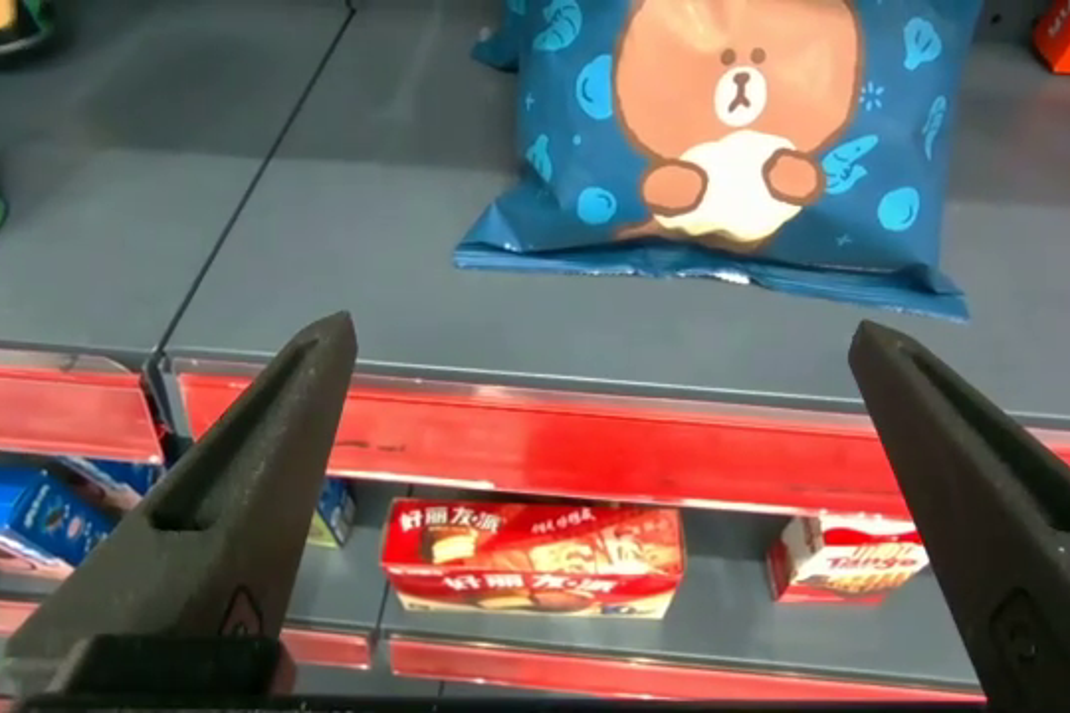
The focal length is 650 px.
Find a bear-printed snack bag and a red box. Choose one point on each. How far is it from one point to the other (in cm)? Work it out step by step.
Bear-printed snack bag: pixel (734, 121), depth ≈ 22.6 cm
Red box: pixel (579, 561), depth ≈ 52.4 cm
Difference across the image ≈ 25.3 cm
Depth difference = 52.4 - 22.6 = 29.8 cm
Straight-line distance = sqrt(difference across the image^2 + depth difference^2) = sqrt(25.3^2 + 29.8^2) = 39.1 cm
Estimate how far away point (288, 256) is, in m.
0.289
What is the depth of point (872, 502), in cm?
25.7
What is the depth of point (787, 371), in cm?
25.4
